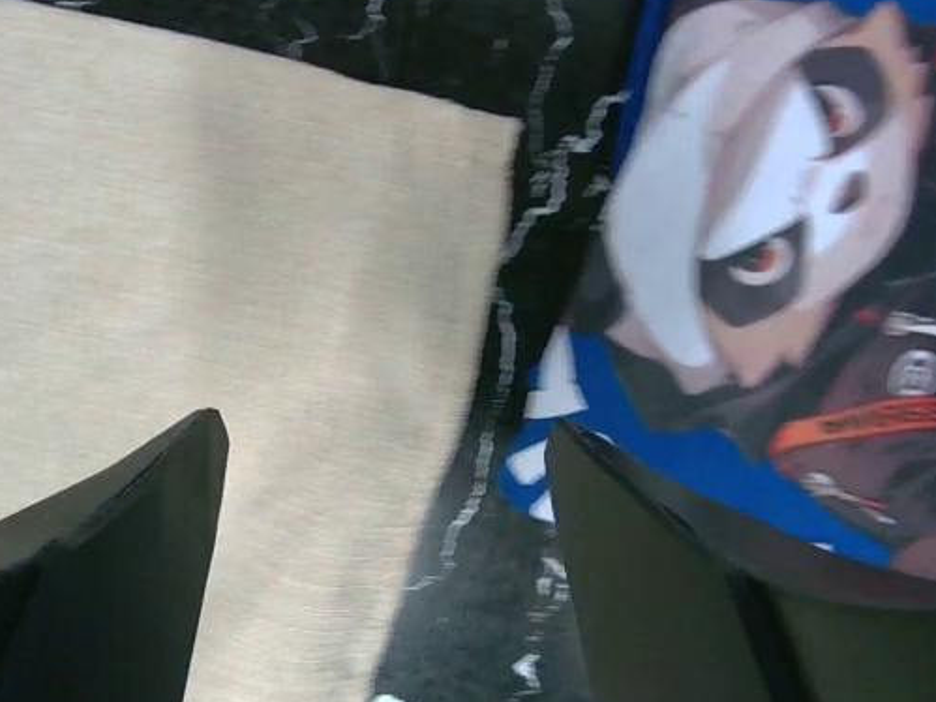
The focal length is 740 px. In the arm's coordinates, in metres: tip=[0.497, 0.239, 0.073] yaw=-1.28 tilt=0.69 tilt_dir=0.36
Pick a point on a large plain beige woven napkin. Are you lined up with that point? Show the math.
Large plain beige woven napkin: pixel (68, 229)
Where the gripper would land, going straight down: (393, 370)
Gap right in the image ≈ -0.090 m
Gap up in the image ≈ 0.040 m
Image right, in the arm's axes = (cos(yaw), sin(yaw)) = (cos(-1.28), sin(-1.28)) = (0.287, -0.958)
Image up, in the arm's axes = (-sin(yaw), cos(yaw)) = (0.958, 0.287)
Move = gap right × image right + gap up × image up = -0.090 × (0.287, -0.958) + 0.040 × (0.958, 0.287) = (0.012, 0.098) m
Target = tip + move = (0.497, 0.239) + (0.012, 0.098) = (0.509, 0.337) m
Distance to move = √(0.012² + 0.098²) = 0.099 m
Lined up (within 0.02 m)? 0.099 ≥ 0.02, so no
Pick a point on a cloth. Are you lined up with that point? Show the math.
Cloth: pixel (768, 336)
Where the gripper would land, going straight down: (393, 370)
Gap right in the image ≈ 0.084 m
Gap up in the image ≈ 0.017 m
Image right, in the arm's axes = (cos(yaw), sin(yaw)) = (cos(-1.28), sin(-1.28)) = (0.287, -0.958)
Image up, in the arm's axes = (-sin(yaw), cos(yaw)) = (0.958, 0.287)
Move = gap right × image right + gap up × image up = 0.084 × (0.287, -0.958) + 0.017 × (0.958, 0.287) = (0.040, -0.076) m
Target = tip + move = (0.497, 0.239) + (0.040, -0.076) = (0.537, 0.163) m
Distance to move = √(0.040² + (-0.076)²) = 0.086 m
Lined up (within 0.02 m)? 0.086 ≥ 0.02, so no
